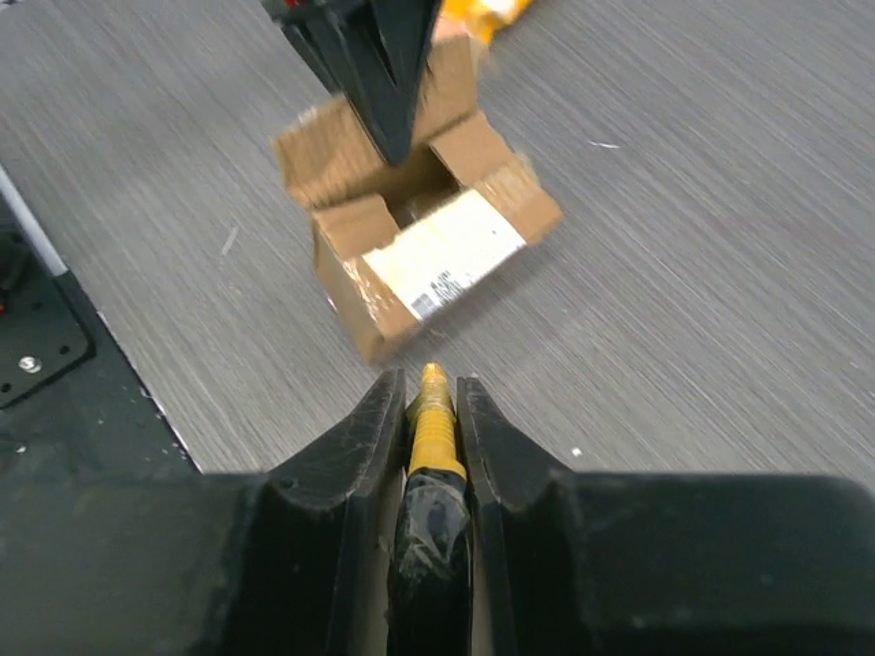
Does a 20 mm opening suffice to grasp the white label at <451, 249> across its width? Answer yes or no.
no

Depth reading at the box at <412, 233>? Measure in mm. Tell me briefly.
Roughly 266 mm.

